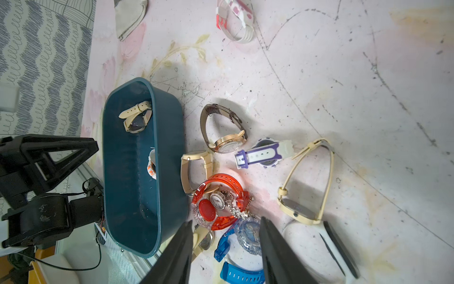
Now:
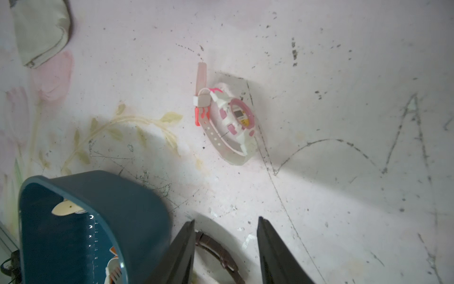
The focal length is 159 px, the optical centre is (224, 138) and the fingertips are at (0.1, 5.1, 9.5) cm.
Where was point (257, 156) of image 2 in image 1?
[256, 41]
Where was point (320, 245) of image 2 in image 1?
[298, 88]
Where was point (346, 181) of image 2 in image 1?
[312, 35]
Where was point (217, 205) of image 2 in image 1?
[230, 86]
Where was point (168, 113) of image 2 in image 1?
[201, 36]
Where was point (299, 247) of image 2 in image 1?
[284, 95]
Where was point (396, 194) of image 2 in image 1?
[346, 30]
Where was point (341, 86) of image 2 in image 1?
out of view
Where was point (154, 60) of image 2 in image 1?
[194, 6]
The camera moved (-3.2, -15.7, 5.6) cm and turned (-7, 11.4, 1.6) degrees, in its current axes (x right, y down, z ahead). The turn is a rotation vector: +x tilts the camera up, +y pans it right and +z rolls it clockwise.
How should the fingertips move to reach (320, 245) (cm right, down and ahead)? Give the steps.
Match in image 1: (298, 88)
Lens distortion: small
Without the rotation = (298, 88) rotated by (7, -11.4, -1.6) degrees = (263, 68)
Parallax in y = 68 - 245 = -177 px
Pixels from centre = 68 - 138 = -70 px
Depth = (focal length × move down - pixels from centre × move ahead) / parallax = (159 × (-15.7) - (-70) × 5.6) / (-177) = (-2496.3 - (-392)) / (-177) = -2104.3 / (-177) = 11.9 cm
Right of the camera ≈ 7.2 cm
Down from the camera ≈ 7.5 cm
Offset = (right, down, depth) - fingertips = (7.2, 7.5, 11.9) - (0.1, 5.1, 9.5) = (7.1, 2.4, 2.4) cm
Between the fingers? no
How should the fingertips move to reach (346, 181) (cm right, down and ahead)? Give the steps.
Match in image 1: (312, 35)
Lens distortion: small, but non-square pixels can throw off triangulation
Estimated depth ≈ 11.7 cm
Right of the camera ≈ 9.0 cm
Down from the camera ≈ 2.9 cm
Offset = (right, down, depth) - fingertips = (9.0, 2.9, 11.7) - (0.1, 5.1, 9.5) = (8.9, -2.2, 2.2) cm
Between the fingers? no
